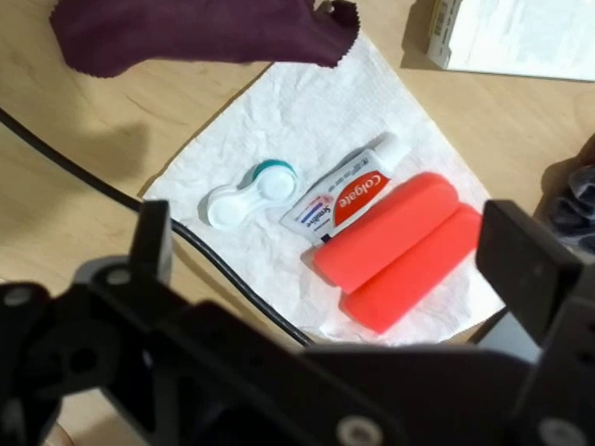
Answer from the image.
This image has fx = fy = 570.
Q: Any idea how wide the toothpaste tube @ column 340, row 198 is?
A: 3.5 cm
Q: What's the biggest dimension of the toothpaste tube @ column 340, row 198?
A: 9.7 cm
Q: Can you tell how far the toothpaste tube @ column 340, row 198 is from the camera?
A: 38.9 cm
